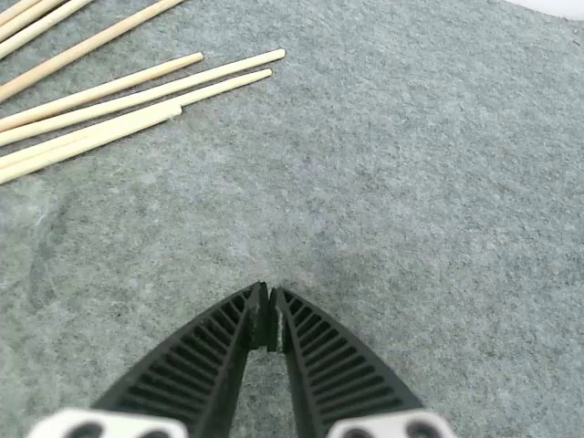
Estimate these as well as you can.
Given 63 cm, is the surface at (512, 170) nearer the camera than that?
Yes.
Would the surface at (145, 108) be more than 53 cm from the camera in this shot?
No.
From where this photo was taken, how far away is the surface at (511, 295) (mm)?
Its depth is about 216 mm.
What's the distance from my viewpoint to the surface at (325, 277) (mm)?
It's roughly 196 mm from the lens.
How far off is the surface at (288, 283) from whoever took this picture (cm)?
That's 19.0 cm.
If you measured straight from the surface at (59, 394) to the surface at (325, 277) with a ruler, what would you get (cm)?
About 11.6 cm apart.
